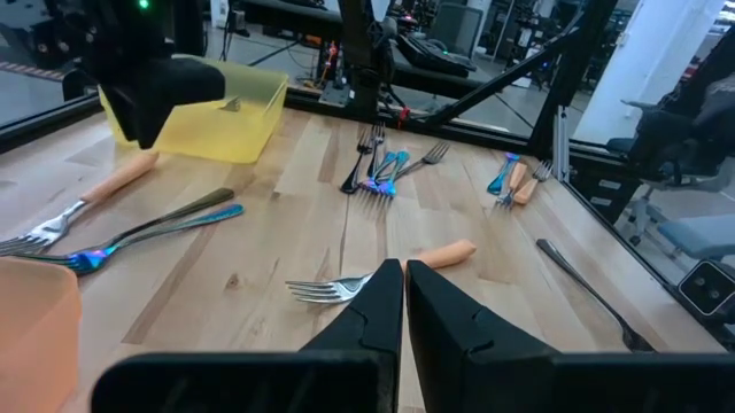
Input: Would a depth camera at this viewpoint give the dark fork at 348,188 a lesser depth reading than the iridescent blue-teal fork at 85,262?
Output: no
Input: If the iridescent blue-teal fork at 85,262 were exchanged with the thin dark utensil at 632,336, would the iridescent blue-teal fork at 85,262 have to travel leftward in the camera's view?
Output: no
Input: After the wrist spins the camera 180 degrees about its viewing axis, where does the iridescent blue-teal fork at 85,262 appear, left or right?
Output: right
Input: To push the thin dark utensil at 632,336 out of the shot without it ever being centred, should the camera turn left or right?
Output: left
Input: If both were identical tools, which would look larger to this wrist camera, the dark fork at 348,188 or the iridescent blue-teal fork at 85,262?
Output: the iridescent blue-teal fork
